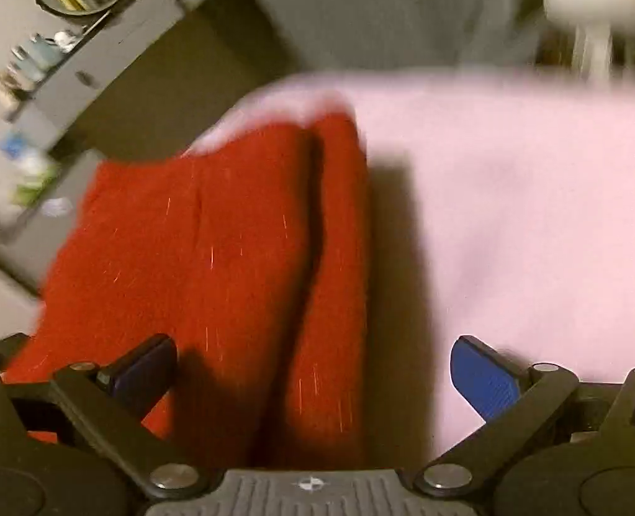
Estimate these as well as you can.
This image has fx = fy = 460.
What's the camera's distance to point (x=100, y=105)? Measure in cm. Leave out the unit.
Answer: 149.5
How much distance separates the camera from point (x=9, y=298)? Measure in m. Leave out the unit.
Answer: 1.543
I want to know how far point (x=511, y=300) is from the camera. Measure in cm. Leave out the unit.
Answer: 18.0
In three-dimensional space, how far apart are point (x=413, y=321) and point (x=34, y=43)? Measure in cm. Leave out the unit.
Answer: 159.6
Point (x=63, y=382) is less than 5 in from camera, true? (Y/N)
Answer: Y
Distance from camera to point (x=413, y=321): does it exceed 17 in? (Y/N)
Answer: N
